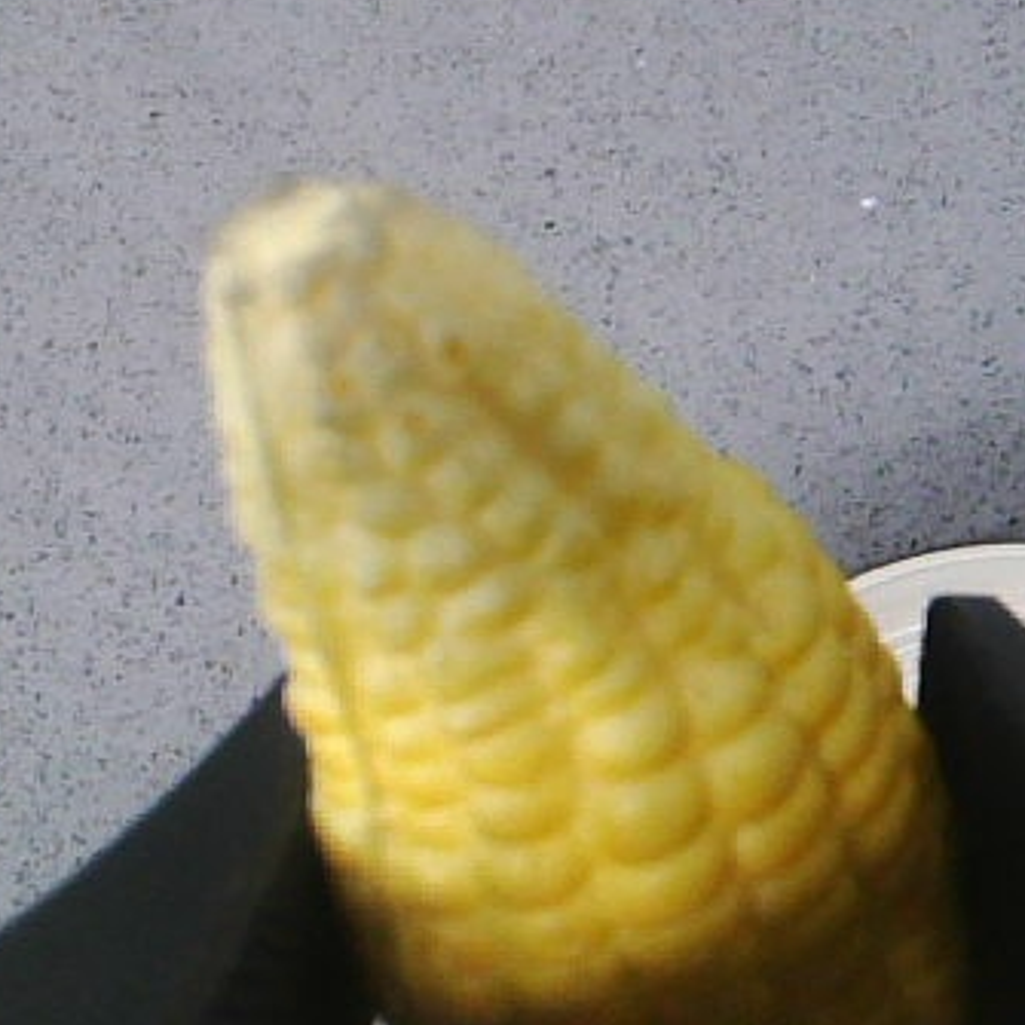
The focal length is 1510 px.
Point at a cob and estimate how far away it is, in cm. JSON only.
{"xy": [631, 812], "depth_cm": 8.6}
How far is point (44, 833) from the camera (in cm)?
40.7
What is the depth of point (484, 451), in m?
0.08
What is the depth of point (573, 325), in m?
0.09
